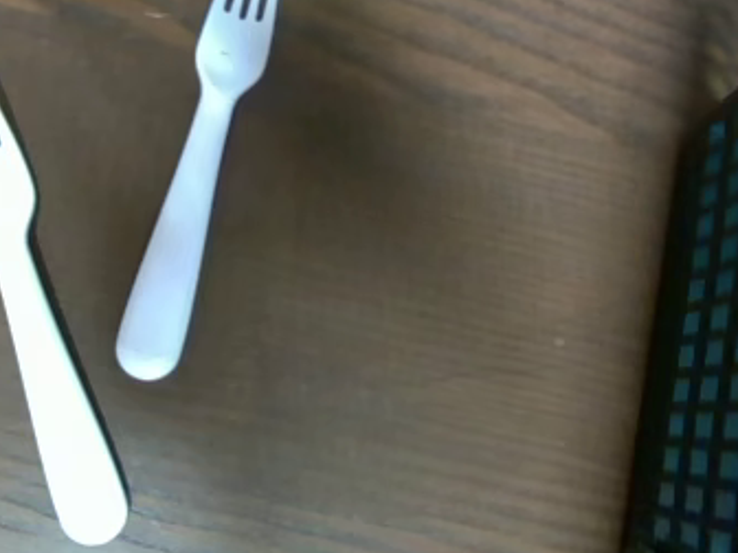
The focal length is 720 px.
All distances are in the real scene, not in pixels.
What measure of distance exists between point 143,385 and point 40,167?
8.5cm

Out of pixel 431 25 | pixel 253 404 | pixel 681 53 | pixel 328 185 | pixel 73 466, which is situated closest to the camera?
pixel 73 466

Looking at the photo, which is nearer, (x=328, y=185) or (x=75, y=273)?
(x=75, y=273)

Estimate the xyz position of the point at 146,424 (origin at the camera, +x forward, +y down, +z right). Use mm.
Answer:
(236, 51, -77)

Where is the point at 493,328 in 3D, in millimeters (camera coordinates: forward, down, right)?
(273, 20, 45)

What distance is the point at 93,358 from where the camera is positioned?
0.774 ft

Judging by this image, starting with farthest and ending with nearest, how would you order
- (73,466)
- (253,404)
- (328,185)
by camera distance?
(328,185) > (253,404) > (73,466)

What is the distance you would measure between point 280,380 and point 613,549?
14.0 centimetres

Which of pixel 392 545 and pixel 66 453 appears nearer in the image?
pixel 66 453

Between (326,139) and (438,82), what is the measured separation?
51 millimetres

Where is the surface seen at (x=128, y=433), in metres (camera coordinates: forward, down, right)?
(0.234, 0.054, -0.083)

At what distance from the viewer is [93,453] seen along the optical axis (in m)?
0.23

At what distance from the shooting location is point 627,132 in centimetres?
30.2

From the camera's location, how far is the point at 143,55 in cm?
25.9

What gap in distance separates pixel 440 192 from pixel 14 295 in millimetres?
159

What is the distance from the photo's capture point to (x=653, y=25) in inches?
12.34

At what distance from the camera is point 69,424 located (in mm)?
227

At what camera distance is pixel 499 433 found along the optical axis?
26.7cm

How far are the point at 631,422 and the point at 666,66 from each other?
146 mm

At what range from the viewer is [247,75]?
0.860 ft

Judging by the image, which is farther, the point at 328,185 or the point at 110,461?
the point at 328,185

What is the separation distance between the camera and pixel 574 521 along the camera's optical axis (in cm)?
26.8
